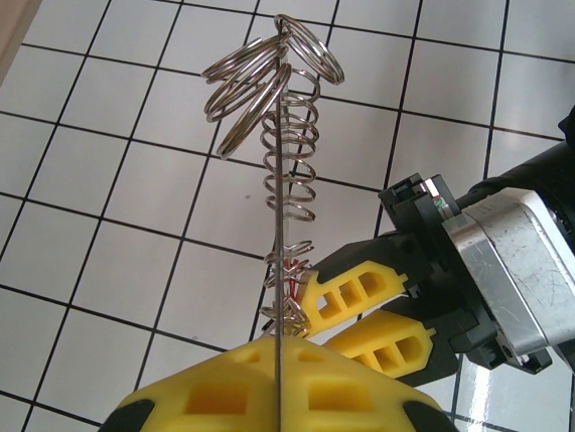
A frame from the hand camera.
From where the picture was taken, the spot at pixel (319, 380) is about 7.3 centimetres away.
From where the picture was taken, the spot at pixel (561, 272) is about 11.6 centimetres away.
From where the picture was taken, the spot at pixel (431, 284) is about 18.9 centimetres away.
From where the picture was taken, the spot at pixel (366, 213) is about 42.7 centimetres away.
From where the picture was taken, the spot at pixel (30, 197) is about 45.4 centimetres away.
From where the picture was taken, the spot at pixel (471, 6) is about 48.5 centimetres away.
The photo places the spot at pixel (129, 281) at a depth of 42.3 centimetres.
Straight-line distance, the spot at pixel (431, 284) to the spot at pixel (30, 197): 45.8 centimetres.
